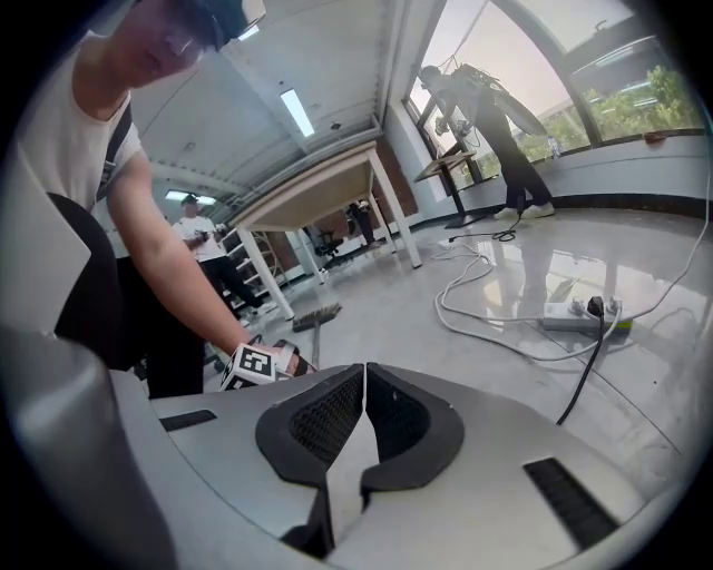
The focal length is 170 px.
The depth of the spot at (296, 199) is 91.5 cm.
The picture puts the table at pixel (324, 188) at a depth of 95.0 cm.
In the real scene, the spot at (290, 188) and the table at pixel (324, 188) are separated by 25.3 cm, point to point.
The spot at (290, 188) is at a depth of 76.2 cm.
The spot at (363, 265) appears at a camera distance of 177.8 cm.
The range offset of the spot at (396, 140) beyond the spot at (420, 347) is 242.6 cm.
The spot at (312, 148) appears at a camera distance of 301.4 cm.
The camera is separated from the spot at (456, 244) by 99.8 cm.
